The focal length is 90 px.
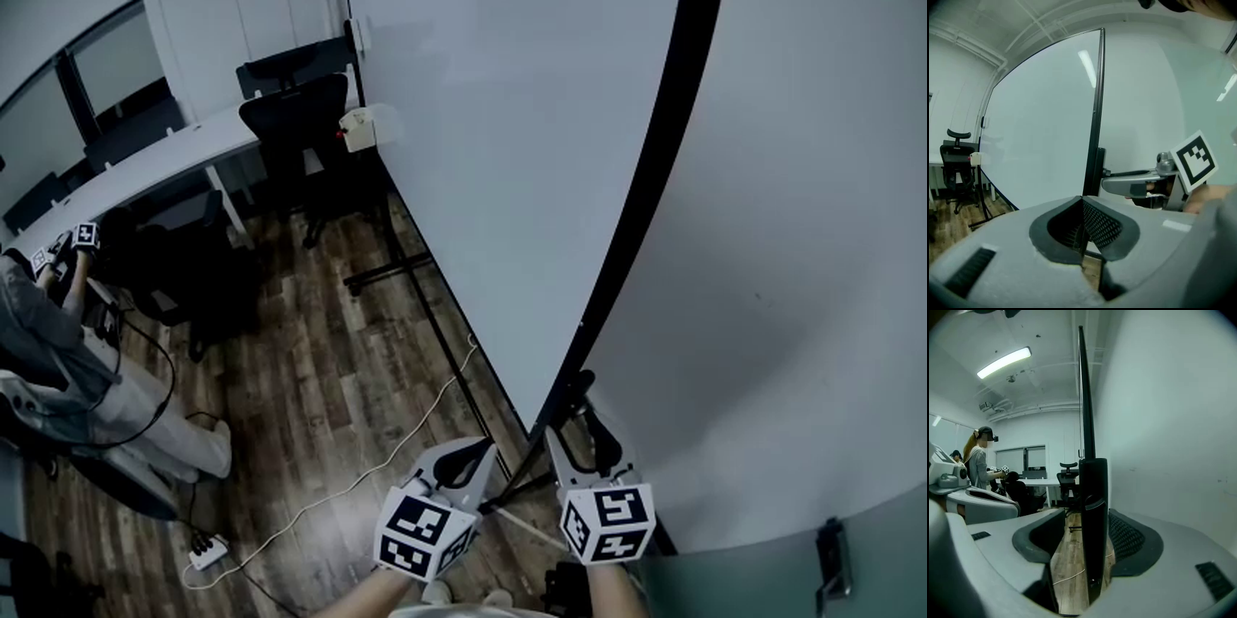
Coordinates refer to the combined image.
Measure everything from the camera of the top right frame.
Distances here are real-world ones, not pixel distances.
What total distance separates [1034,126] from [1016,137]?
0.414ft

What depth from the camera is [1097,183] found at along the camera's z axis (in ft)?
0.660

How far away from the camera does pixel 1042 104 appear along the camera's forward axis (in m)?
0.290

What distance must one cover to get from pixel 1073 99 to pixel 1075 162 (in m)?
0.180

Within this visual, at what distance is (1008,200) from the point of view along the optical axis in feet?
1.217

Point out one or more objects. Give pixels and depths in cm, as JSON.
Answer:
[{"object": "whiteboard", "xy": [1040, 132], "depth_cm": 28.7}]

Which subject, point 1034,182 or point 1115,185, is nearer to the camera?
point 1115,185

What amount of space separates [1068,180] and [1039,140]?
0.167 metres

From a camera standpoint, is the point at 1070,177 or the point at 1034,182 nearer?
the point at 1070,177

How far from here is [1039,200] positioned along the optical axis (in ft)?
0.922

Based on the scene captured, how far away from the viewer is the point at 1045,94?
28.8cm

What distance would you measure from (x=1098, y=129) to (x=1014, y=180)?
0.417 m

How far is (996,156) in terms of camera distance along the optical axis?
1.426 feet

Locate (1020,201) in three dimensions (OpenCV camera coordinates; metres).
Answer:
(-0.279, 0.215, 0.329)

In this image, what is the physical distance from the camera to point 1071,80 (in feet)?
0.813

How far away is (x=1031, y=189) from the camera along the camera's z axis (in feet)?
0.977

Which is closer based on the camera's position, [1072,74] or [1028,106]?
[1072,74]

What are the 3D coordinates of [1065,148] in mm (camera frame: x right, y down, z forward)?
(-47, -16, 244)
